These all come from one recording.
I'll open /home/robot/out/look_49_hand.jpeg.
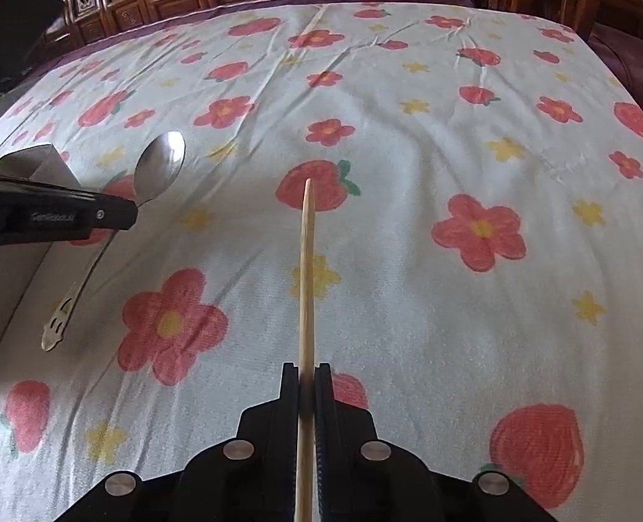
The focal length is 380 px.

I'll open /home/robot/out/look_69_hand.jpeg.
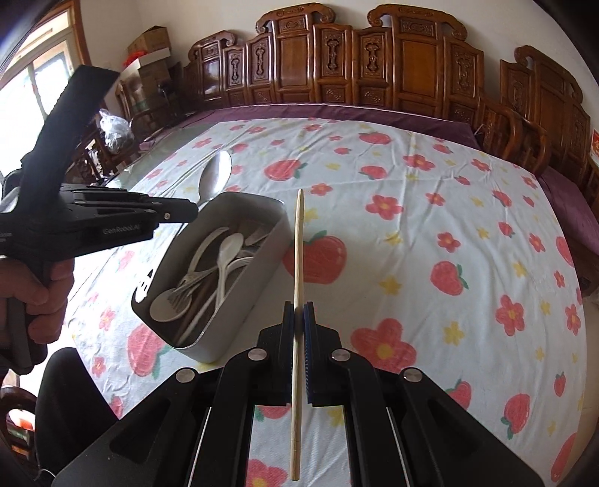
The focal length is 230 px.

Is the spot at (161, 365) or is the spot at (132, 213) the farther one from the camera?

the spot at (161, 365)

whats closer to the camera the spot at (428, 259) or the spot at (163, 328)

the spot at (163, 328)

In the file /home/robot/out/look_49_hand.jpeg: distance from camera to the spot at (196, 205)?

approx. 9.7 in

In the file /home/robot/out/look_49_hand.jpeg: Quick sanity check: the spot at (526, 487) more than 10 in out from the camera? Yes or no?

no

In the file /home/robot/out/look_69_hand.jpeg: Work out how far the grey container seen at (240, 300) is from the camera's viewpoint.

approx. 8.8 in

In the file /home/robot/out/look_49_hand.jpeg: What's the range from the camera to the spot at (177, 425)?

approx. 6.2 in

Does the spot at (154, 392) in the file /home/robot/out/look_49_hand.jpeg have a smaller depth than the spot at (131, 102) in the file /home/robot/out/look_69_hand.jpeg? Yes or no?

yes

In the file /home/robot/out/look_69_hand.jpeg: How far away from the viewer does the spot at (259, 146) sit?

approx. 20.7 in

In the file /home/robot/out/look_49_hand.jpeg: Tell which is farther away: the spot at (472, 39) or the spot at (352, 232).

the spot at (472, 39)

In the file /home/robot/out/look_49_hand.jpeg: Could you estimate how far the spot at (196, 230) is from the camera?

approx. 9.1 in

